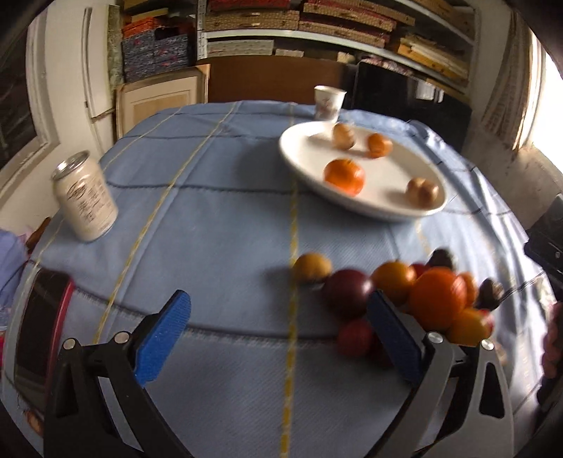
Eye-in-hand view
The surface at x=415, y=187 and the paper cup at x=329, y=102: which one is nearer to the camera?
The surface at x=415, y=187
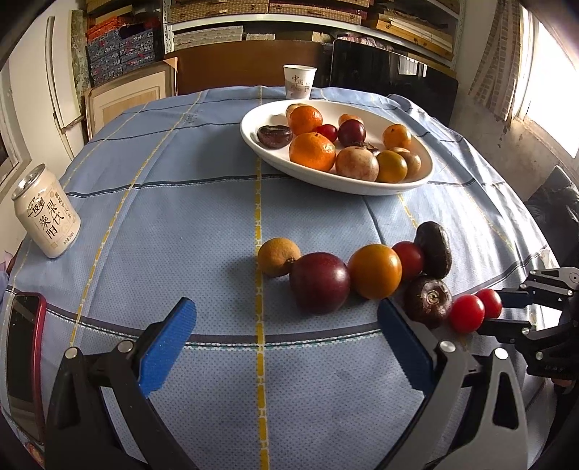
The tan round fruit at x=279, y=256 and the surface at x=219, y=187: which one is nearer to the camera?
The tan round fruit at x=279, y=256
